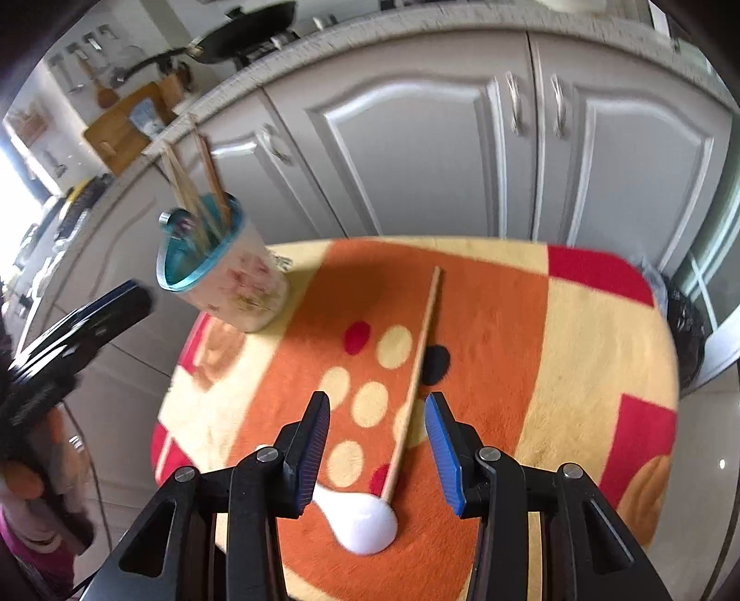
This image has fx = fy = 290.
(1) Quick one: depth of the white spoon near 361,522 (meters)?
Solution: 0.178 m
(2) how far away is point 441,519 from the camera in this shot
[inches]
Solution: 6.8 in
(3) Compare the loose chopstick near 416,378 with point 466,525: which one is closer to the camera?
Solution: point 466,525
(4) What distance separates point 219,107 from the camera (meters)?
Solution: 0.364 m
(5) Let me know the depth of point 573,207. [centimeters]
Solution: 41.8 cm
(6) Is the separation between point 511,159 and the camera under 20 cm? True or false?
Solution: false
